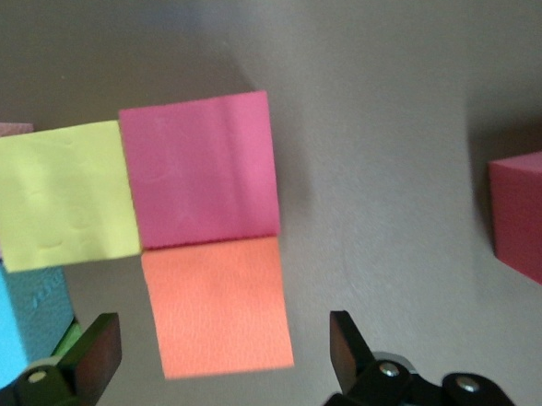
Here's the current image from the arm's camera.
Query: Give the sideways, vertical and forward/back distances from the fingertips to the orange block at pixel (220, 306). No need to be exact.
Result: left by 2 millimeters, then up by 9 millimeters, then back by 8 millimeters
